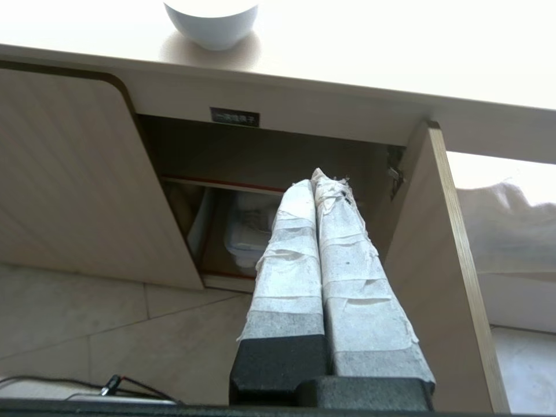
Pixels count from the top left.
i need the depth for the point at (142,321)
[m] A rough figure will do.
about 1.20 meters
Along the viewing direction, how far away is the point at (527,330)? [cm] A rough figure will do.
about 120 centimeters
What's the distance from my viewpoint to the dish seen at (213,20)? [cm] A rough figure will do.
about 39 centimeters
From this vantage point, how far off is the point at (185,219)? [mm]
about 1004 millimeters
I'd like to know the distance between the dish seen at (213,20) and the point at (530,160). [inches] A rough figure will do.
about 18 inches
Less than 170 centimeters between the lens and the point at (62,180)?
yes
